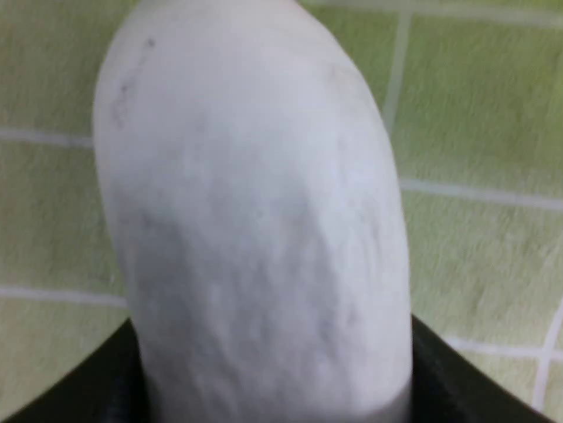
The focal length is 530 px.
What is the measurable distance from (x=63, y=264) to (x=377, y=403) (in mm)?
86

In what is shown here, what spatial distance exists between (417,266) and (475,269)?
14 millimetres

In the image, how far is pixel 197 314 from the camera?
0.072 m

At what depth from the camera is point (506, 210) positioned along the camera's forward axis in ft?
0.420

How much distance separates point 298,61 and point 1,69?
0.082 metres

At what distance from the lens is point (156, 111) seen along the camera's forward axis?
7.1cm

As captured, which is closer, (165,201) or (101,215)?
(165,201)

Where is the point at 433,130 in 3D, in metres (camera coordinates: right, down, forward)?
(0.035, -0.019, 0.125)

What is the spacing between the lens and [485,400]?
0.080 meters

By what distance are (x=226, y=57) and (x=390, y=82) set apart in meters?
0.062

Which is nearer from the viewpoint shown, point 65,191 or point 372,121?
point 372,121

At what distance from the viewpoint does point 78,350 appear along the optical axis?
13.2cm

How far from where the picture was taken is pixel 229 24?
7.3 centimetres

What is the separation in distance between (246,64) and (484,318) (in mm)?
94

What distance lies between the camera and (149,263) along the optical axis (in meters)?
0.074

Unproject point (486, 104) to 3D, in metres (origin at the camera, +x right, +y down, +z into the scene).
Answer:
(0.047, -0.024, 0.124)

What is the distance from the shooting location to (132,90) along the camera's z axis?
2.85 inches

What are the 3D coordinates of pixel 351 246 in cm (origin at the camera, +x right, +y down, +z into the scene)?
(1.0, 0.5, 7.3)

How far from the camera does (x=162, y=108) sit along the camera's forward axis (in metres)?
0.070

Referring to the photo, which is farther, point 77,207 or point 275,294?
point 77,207
